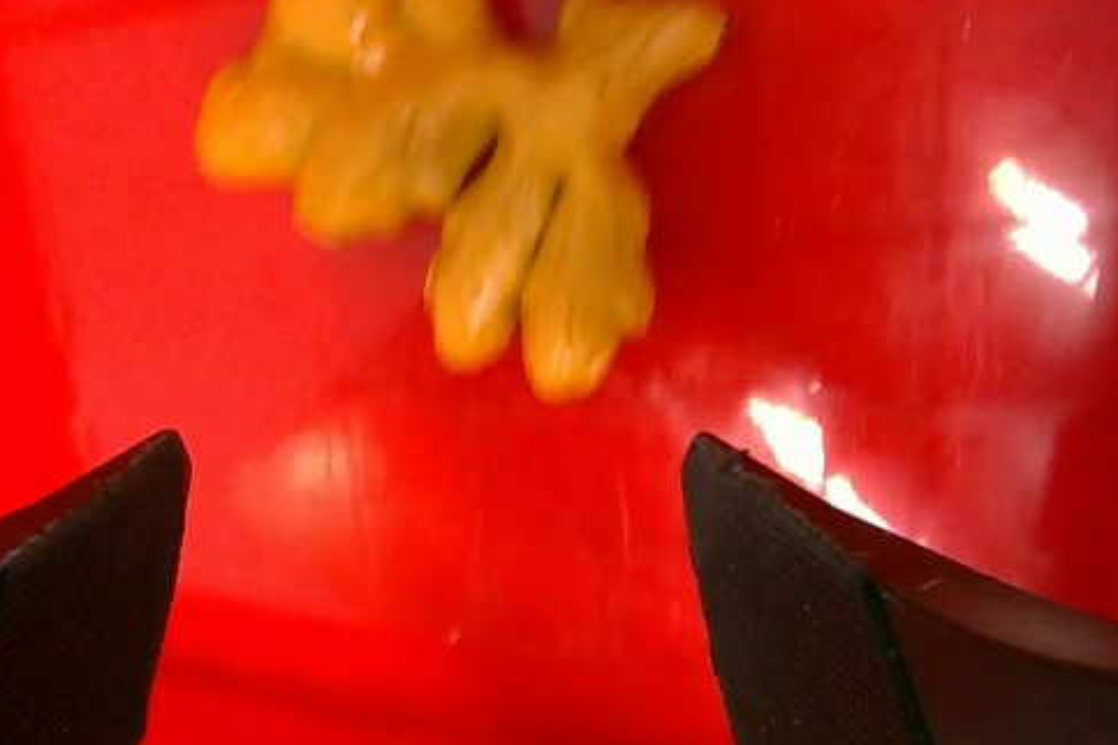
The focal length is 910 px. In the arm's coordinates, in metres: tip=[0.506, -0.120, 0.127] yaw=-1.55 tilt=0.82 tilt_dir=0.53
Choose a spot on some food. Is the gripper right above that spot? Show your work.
Food: pixel (380, 84)
Where the gripper would land: (606, 400)
Error right in the picture ≈ -0.049 m
Error up in the picture ≈ 0.078 m
Picture right, in the arm's axes = (cos(yaw), sin(yaw)) = (cos(-1.55), sin(-1.55)) = (0.021, -1.000)
Picture up, in the arm's axes = (-sin(yaw), cos(yaw)) = (1.000, 0.021)
Move = error right × picture right + error up × picture up = -0.049 × (0.021, -1.000) + 0.078 × (1.000, 0.021) = (0.077, 0.051) m
Goal = tip + move = (0.506, -0.120) + (0.077, 0.051) = (0.583, -0.069) m
Length of the move = √(0.077² + 0.051²) = 0.092 m
Lined up (within 0.02 m)? 0.092 ≥ 0.02, so no
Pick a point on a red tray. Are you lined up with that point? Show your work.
Red tray: pixel (440, 732)
Where the gripper would land: (606, 400)
Error right in the picture ≈ -0.053 m
Error up in the picture ≈ -0.114 m
Picture right, in the arm's axes = (cos(yaw), sin(yaw)) = (cos(-1.55), sin(-1.55)) = (0.021, -1.000)
Picture up, in the arm's axes = (-sin(yaw), cos(yaw)) = (1.000, 0.021)
Move = error right × picture right + error up × picture up = -0.053 × (0.021, -1.000) + (-0.114) × (1.000, 0.021) = (-0.115, 0.051) m
Goal = tip + move = (0.506, -0.120) + (-0.115, 0.051) = (0.391, -0.069) m
Length of the move = √((-0.115)² + 0.051²) = 0.126 m
Lined up (within 0.02 m)? 0.126 ≥ 0.02, so no
